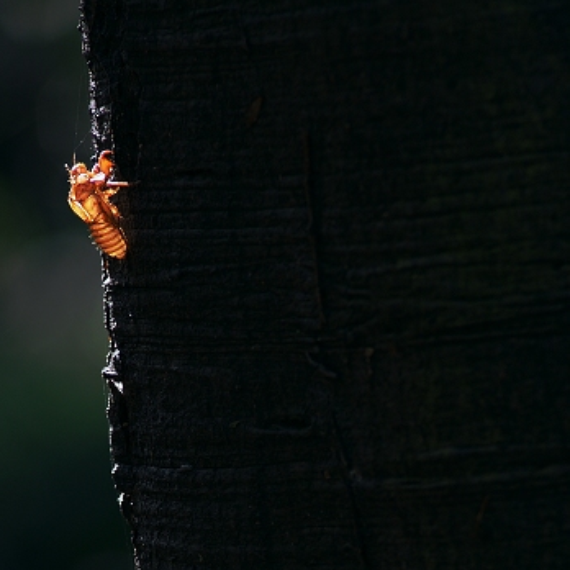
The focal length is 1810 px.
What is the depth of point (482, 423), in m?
0.438
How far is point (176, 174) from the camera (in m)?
0.466
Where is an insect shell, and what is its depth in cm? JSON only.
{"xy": [99, 203], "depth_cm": 52.2}
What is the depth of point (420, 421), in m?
0.442
